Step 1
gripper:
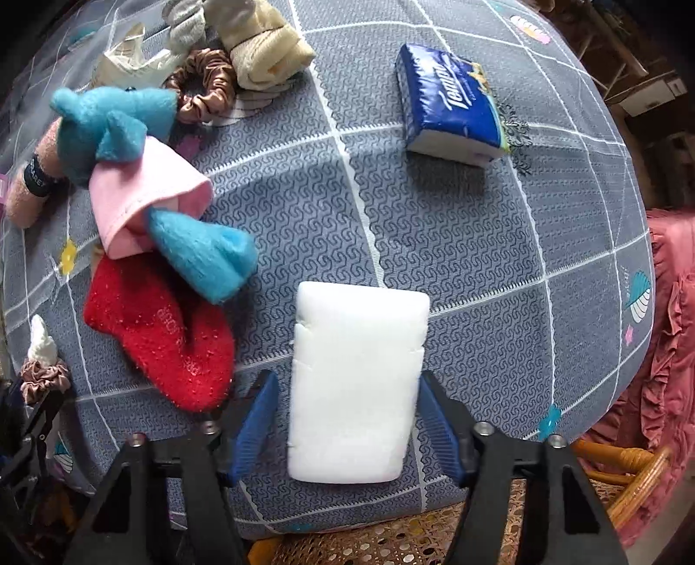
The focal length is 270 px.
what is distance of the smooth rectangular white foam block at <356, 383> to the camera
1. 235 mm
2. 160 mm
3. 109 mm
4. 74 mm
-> 3. 109 mm
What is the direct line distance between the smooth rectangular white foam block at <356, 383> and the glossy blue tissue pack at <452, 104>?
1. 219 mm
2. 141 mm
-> 2. 141 mm
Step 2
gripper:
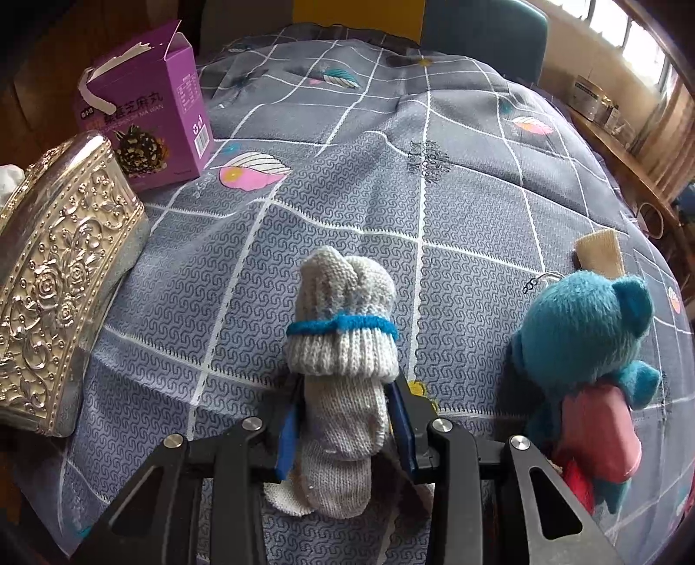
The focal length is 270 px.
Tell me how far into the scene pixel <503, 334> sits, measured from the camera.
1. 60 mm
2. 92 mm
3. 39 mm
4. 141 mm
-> 4. 141 mm
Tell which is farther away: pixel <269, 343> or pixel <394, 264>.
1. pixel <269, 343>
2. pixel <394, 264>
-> 2. pixel <394, 264>
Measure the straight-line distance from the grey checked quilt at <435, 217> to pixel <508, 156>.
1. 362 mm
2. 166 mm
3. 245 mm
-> 2. 166 mm
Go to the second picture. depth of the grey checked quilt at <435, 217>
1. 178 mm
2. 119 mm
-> 1. 178 mm
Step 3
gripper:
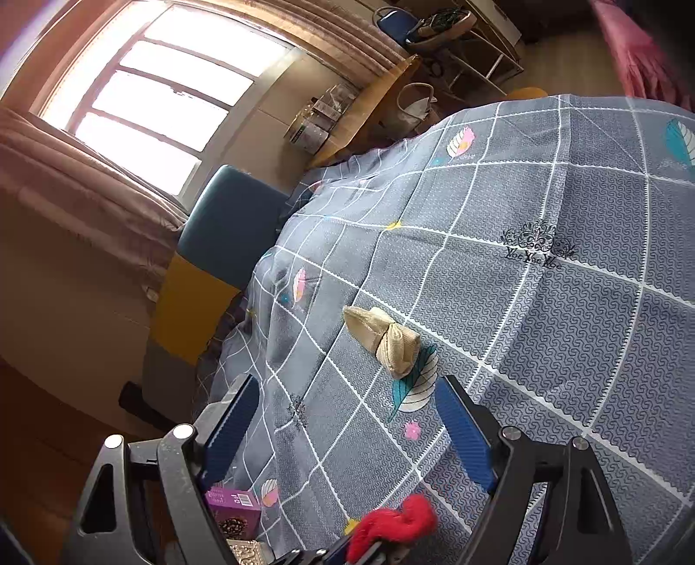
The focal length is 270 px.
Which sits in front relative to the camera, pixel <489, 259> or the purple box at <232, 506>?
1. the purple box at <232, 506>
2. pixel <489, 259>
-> 2. pixel <489, 259>
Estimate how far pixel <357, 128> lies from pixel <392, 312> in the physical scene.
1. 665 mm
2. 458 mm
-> 1. 665 mm
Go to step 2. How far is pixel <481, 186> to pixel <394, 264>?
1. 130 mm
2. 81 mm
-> 1. 130 mm
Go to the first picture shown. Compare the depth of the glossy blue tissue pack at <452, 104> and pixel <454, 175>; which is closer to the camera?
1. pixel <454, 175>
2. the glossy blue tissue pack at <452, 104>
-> 2. the glossy blue tissue pack at <452, 104>
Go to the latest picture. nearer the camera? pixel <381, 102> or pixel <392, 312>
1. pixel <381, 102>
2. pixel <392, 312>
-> 2. pixel <392, 312>
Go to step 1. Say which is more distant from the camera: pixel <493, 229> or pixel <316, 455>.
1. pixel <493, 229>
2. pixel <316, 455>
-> 1. pixel <493, 229>
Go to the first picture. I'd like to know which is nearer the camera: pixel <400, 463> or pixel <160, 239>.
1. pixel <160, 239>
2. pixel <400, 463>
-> 1. pixel <160, 239>
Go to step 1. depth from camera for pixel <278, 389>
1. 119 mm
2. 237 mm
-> 1. 119 mm
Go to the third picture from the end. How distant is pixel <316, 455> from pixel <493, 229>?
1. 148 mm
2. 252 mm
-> 1. 148 mm
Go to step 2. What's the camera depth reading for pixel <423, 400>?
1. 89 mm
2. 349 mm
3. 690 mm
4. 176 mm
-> 1. 89 mm
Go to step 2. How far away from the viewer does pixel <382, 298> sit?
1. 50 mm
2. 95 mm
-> 2. 95 mm
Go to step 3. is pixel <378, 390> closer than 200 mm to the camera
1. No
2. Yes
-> 1. No
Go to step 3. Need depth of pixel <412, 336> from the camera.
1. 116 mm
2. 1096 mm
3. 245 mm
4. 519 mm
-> 3. 245 mm
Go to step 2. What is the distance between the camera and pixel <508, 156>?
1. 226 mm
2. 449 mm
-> 1. 226 mm
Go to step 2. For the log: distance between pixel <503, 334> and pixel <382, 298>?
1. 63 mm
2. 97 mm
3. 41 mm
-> 2. 97 mm
